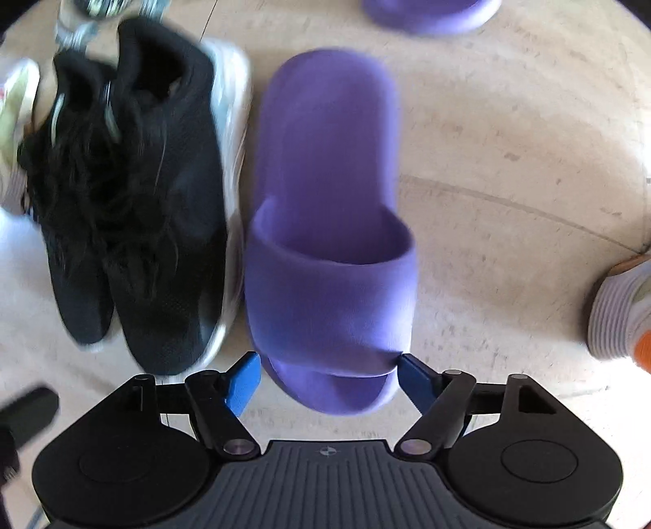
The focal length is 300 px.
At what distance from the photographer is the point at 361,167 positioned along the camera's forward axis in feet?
0.50

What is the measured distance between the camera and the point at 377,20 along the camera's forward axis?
0.15 metres

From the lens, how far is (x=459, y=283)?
182mm

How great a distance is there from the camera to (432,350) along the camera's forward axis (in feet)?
0.63

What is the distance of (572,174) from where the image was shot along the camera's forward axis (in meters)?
0.16

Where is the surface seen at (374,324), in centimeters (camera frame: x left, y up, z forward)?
(-1.8, -2.0, 12.8)

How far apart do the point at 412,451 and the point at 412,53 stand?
210mm

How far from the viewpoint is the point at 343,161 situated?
0.15m

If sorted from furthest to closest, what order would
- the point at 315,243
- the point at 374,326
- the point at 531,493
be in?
the point at 315,243, the point at 374,326, the point at 531,493

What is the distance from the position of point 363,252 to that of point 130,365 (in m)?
0.22

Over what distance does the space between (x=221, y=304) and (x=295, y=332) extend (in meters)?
0.06

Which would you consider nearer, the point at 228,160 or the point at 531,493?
the point at 531,493

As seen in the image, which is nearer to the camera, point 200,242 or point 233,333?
point 200,242

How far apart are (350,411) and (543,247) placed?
166 millimetres

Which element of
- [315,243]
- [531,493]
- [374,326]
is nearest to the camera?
[531,493]

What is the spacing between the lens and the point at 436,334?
190mm

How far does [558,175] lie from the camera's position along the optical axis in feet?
0.52

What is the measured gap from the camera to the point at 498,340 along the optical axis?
18.7 centimetres

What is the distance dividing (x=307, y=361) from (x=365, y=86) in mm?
149

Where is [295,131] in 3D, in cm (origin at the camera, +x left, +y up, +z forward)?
(2.0, 8.0, 15.1)

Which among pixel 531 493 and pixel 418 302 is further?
pixel 418 302

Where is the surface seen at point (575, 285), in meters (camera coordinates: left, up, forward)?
(-0.183, -0.005, 0.173)

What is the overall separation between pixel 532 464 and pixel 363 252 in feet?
0.43
